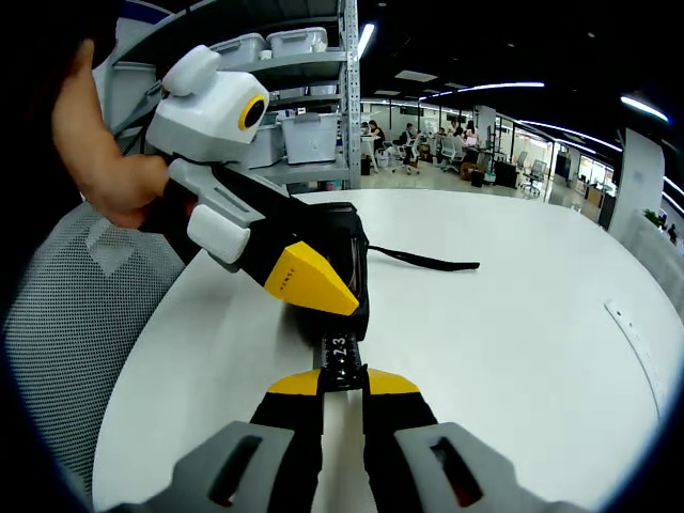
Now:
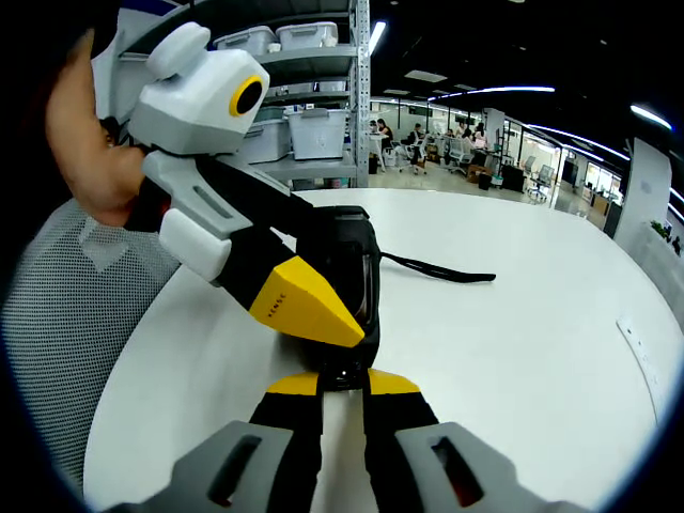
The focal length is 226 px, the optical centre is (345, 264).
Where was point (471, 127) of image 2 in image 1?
[463, 125]
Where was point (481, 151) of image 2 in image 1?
[473, 148]
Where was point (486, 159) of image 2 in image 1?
[478, 157]
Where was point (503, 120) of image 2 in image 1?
[495, 117]
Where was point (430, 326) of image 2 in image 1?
[420, 311]
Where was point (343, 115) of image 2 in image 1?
[335, 119]
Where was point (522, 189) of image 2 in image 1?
[515, 185]
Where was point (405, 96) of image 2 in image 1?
[396, 97]
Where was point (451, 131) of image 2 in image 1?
[443, 130]
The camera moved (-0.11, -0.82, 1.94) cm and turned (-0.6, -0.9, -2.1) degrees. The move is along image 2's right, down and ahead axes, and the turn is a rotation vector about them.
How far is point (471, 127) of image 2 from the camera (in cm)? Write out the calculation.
Match in image 1: (463, 125)
Lens distortion: too large to triangulate
Depth ≈ 437.3 cm
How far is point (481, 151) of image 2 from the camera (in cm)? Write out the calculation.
Match in image 1: (473, 148)
Lens distortion: too large to triangulate
Depth ≈ 369.6 cm
